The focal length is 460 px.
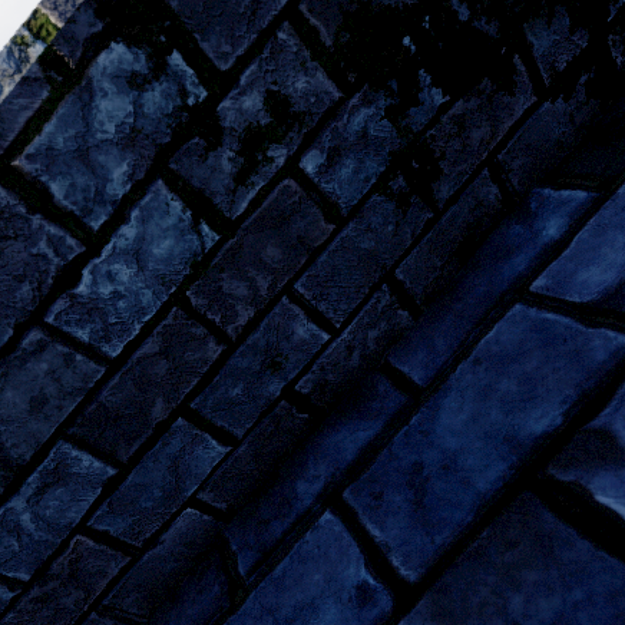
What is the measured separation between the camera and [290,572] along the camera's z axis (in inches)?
39.0

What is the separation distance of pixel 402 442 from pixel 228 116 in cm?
77

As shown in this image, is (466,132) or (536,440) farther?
(466,132)

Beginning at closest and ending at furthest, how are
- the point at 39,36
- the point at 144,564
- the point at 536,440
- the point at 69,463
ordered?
the point at 39,36 → the point at 536,440 → the point at 69,463 → the point at 144,564

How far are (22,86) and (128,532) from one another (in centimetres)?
97

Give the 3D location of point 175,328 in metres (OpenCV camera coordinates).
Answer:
(-0.30, 0.04, 0.96)

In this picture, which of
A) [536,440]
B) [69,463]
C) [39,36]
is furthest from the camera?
[69,463]

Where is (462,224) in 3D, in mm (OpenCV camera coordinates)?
(369, -217, 1210)

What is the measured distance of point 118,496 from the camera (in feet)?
3.35

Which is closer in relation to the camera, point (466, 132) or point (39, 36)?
point (39, 36)

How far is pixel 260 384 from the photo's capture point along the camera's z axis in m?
1.10

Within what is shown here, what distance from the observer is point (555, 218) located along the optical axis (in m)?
1.16

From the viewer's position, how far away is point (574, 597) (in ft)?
2.33

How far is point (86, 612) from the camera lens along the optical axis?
3.56 feet

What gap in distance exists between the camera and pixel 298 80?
0.92 m

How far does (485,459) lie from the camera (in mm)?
896

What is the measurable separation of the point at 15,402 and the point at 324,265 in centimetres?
72

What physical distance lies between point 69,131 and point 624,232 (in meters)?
1.10

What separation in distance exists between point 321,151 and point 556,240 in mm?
592

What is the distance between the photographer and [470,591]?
0.79m

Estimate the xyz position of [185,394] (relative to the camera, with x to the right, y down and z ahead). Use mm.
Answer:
(-292, 190, 1016)

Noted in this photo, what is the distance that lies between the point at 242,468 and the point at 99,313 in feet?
1.79
